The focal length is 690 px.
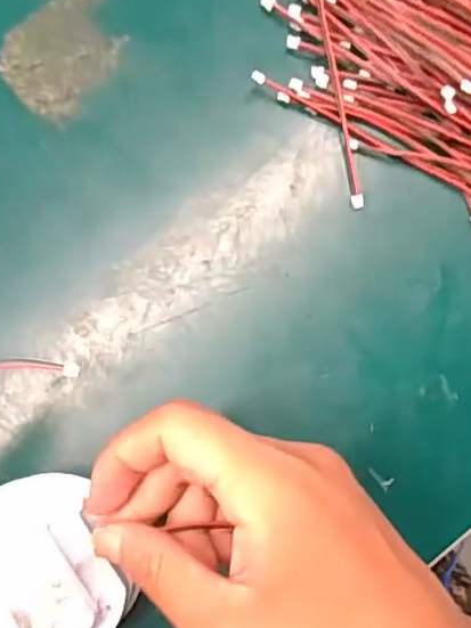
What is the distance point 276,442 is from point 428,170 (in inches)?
5.85

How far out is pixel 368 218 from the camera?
0.294m

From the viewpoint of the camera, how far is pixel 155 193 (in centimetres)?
30.0

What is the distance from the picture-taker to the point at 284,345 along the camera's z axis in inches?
11.66

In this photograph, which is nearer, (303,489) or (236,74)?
(303,489)

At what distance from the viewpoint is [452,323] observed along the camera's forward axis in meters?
0.290

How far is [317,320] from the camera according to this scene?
296 mm

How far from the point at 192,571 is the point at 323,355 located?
4.68 inches

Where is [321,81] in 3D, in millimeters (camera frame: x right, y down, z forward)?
(36, -94, 293)

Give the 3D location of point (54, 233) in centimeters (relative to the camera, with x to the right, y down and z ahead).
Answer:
(-7.4, -3.2, 30.1)

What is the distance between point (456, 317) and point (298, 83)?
11.7 cm

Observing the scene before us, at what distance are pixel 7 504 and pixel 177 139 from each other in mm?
160

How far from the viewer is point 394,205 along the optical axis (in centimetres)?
29.2

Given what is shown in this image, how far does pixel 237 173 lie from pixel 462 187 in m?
0.094

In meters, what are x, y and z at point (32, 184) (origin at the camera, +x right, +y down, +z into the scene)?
(-0.082, -0.052, 0.301)

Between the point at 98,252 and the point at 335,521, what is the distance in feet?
0.533

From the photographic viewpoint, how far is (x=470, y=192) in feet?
0.948

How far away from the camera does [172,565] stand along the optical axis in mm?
211

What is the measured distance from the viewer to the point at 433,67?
11.24 inches

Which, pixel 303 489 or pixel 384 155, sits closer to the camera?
pixel 303 489

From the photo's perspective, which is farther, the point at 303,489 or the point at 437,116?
the point at 437,116
